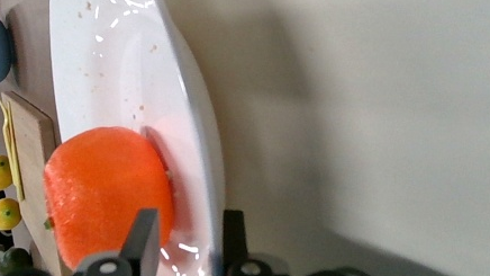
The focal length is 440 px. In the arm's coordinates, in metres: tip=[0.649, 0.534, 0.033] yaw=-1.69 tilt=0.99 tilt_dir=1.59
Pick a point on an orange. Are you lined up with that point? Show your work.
Orange: pixel (105, 190)
Spot straight below the gripper: (259, 210)
Offset right in the picture ≈ -0.051 m
Offset up in the picture ≈ 0.001 m
Picture right, in the arm's axes = (cos(yaw), sin(yaw)) = (cos(-1.69), sin(-1.69)) = (-0.119, -0.993)
Picture up, in the arm's axes = (-sin(yaw), cos(yaw)) = (0.993, -0.119)
Move = offset right * picture right + offset up * picture up = -0.051 * (-0.119, -0.993) + 0.001 * (0.993, -0.119) = (0.007, 0.051) m
Target = tip + move = (0.649, 0.534) + (0.007, 0.051) = (0.656, 0.585) m
Distance to move = sqrt(0.007^2 + 0.051^2) = 0.051 m
Lined up (within 0.02 m)? 0.051 >= 0.02, so no
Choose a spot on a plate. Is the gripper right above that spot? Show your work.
Plate: pixel (117, 54)
Spot straight below the gripper: (259, 210)
Offset right in the picture ≈ -0.122 m
Offset up in the picture ≈ 0.050 m
Picture right, in the arm's axes = (cos(yaw), sin(yaw)) = (cos(-1.69), sin(-1.69)) = (-0.119, -0.993)
Picture up, in the arm's axes = (-sin(yaw), cos(yaw)) = (0.993, -0.119)
Move = offset right * picture right + offset up * picture up = -0.122 * (-0.119, -0.993) + 0.050 * (0.993, -0.119) = (0.064, 0.115) m
Target = tip + move = (0.649, 0.534) + (0.064, 0.115) = (0.713, 0.649) m
Distance to move = sqrt(0.064^2 + 0.115^2) = 0.132 m
Lined up (within 0.02 m)? 0.132 >= 0.02, so no
